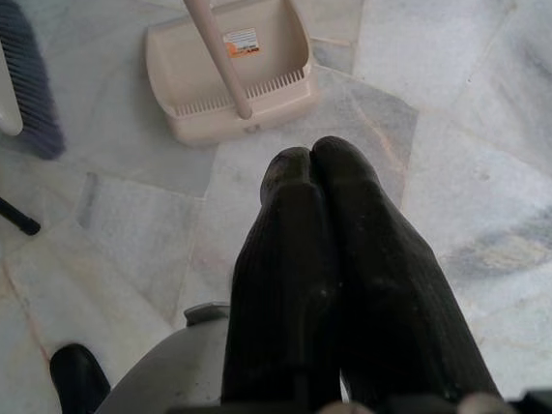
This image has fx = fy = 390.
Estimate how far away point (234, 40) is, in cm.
67.1
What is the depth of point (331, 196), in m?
0.073
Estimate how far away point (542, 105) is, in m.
0.675
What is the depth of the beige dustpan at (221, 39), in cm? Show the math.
Real size ≈ 25.7 cm
Edge pixels: (146, 53), (303, 26)
Size in pixels = √((303 - 146)² + (53 - 26)²) = 159 px
Depth = focal length × real size / size in pixels = 390 × 25.7 / 159 = 63.0 cm
